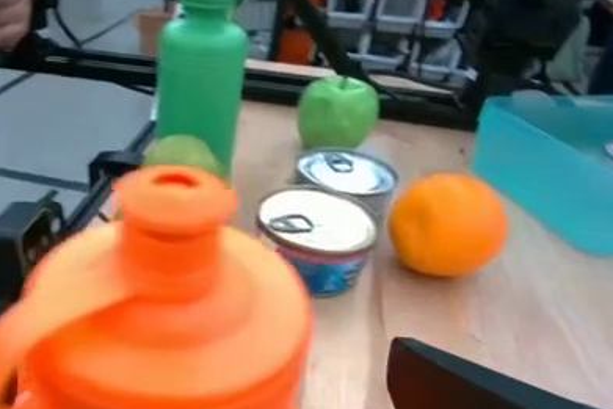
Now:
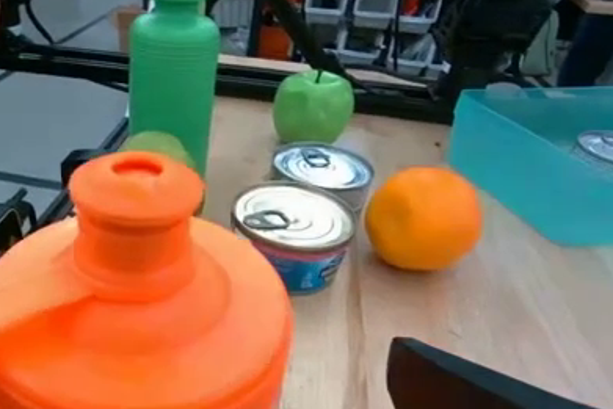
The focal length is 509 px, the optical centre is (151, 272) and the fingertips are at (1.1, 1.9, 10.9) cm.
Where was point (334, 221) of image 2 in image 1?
[358, 226]
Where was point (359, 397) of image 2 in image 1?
[380, 398]
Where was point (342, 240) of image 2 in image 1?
[365, 245]
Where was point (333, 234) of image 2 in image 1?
[356, 238]
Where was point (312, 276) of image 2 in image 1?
[335, 279]
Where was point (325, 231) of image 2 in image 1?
[349, 235]
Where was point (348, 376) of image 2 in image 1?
[370, 378]
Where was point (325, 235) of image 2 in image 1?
[348, 240]
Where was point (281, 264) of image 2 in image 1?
[305, 266]
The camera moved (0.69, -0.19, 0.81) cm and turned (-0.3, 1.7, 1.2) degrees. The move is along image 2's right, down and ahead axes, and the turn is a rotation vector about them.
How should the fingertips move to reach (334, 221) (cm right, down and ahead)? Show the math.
In image 1: (358, 226)
Lens distortion: small
Corrected for the turn = (358, 226) rotated by (0.3, -1.7, -1.2) degrees = (340, 220)
Disparity in x = 340 − 334 = 6 px, too small to triangulate
Depth ≈ 34.7 cm
Right of the camera = (x − centre x) × depth / focal length = (334 − 151) × 34.7 / 509 = 12.5 cm
Down from the camera = (y − centre y) × depth / focal length = (221 − 272) × 34.7 / 509 = -3.5 cm
Offset = (right, down, depth) − fingertips = (12.5, -3.5, 34.7) − (1.1, 1.9, 10.9) = (11.4, -5.4, 23.8) cm
Between the fingers? no
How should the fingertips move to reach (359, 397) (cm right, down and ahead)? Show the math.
In image 1: (380, 398)
Lens distortion: small
Corrected for the turn = (380, 398) rotated by (0.3, -1.7, -1.2) degrees = (364, 389)
Disparity in y = 389 − 397 = -8 px, too small to triangulate
Depth ≈ 28.2 cm
Right of the camera = (x − centre x) × depth / focal length = (359 − 151) × 28.2 / 509 = 11.5 cm
Down from the camera = (y − centre y) × depth / focal length = (397 − 272) × 28.2 / 509 = 6.9 cm
Offset = (right, down, depth) − fingertips = (11.5, 6.9, 28.2) − (1.1, 1.9, 10.9) = (10.4, 5.0, 17.3) cm
Between the fingers? no
